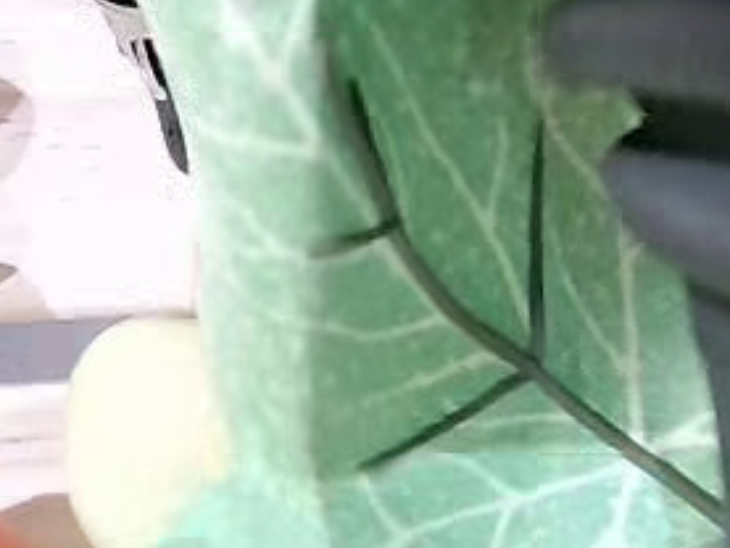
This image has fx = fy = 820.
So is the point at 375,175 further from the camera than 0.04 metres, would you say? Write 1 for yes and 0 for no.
1
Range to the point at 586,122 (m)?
0.075 metres
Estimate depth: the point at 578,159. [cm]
7.7 centimetres
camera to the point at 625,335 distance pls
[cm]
8.4 centimetres
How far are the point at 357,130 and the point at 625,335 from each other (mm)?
36 millimetres
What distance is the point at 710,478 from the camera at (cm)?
8.9 centimetres
